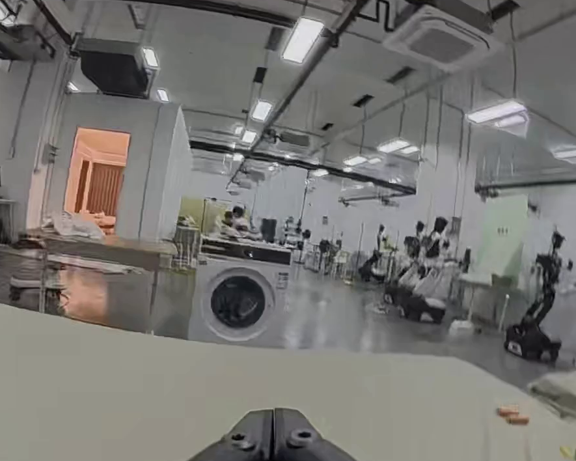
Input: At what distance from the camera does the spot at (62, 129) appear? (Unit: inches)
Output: 247.7 in or so.
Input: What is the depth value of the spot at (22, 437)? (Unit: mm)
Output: That's 432 mm.
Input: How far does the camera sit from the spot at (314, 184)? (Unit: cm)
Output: 908.7 cm from the camera.
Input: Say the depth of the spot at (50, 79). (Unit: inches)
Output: It's about 219.7 in away.
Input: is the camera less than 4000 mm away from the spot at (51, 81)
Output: no
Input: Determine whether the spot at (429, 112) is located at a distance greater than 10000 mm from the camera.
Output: no
